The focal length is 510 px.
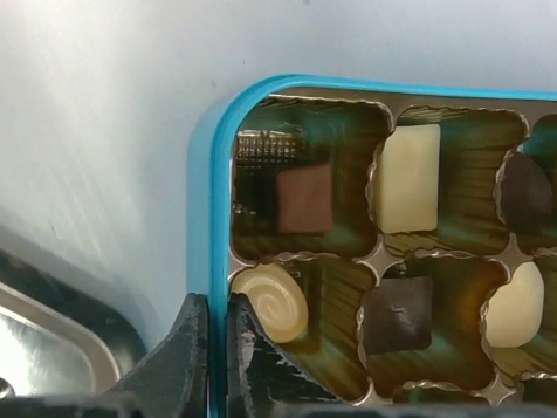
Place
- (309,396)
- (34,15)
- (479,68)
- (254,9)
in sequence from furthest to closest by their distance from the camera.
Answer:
(479,68)
(254,9)
(34,15)
(309,396)

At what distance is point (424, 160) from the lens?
0.176 meters

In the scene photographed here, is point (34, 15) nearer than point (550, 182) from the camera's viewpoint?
Yes

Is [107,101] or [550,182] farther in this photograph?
[550,182]

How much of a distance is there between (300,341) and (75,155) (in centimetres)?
9.7

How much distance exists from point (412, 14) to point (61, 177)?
0.140 meters

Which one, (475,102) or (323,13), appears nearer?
(475,102)

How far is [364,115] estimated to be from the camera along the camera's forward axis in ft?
0.514

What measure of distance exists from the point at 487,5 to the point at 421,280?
0.111 m

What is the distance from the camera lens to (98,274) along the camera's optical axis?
16.5 cm

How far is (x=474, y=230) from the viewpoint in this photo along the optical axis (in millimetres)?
182

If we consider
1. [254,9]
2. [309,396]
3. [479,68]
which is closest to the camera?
[309,396]

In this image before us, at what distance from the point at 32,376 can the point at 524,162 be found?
7.25 inches

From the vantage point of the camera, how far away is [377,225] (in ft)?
0.570

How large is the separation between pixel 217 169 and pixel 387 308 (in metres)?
0.088

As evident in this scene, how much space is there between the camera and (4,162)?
0.152m

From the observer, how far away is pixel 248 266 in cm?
16.4

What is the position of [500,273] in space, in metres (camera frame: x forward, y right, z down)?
(0.182, 0.076, 0.023)

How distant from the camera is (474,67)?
0.689 feet

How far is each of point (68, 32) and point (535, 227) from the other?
171mm

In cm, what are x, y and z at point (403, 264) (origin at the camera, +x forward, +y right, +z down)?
(18.0, 4.3, 1.9)

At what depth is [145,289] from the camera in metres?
0.172

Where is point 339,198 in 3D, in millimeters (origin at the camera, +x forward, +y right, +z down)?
(169, 20, -3)
